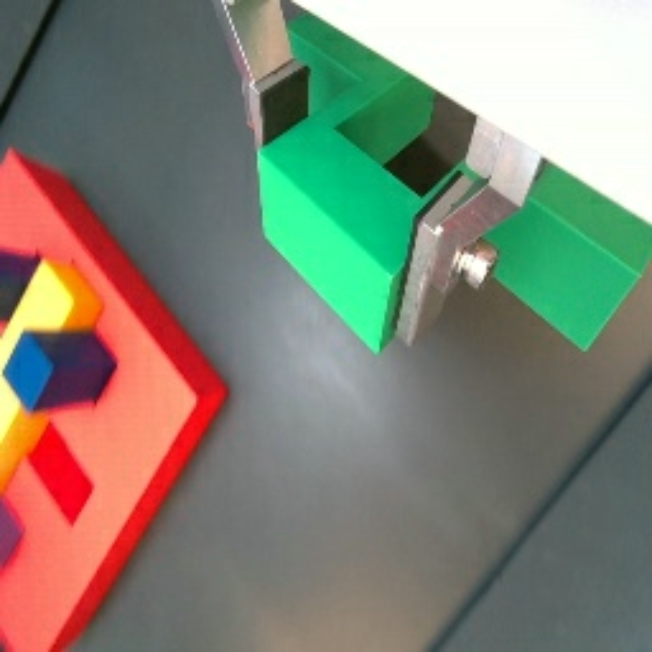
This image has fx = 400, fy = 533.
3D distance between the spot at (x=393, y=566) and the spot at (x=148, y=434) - 20.0cm
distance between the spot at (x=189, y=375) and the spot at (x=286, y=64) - 20.0cm
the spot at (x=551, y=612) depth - 25.2cm
